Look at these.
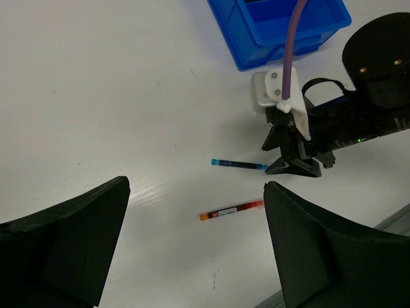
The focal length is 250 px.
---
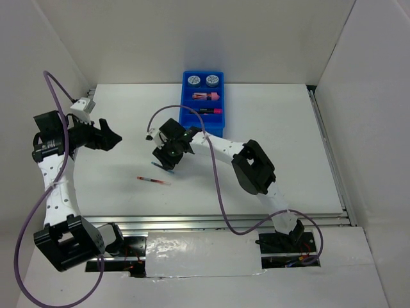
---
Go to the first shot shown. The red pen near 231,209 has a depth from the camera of 15.2 in.
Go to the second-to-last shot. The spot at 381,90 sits 8.1 in from the camera.
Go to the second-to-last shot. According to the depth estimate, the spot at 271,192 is 5.2 in from the camera.
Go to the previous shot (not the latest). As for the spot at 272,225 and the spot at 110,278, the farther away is the spot at 110,278.
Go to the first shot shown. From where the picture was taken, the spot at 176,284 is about 13.9 in away.
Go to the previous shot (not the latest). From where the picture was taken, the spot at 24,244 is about 2.6 in away.
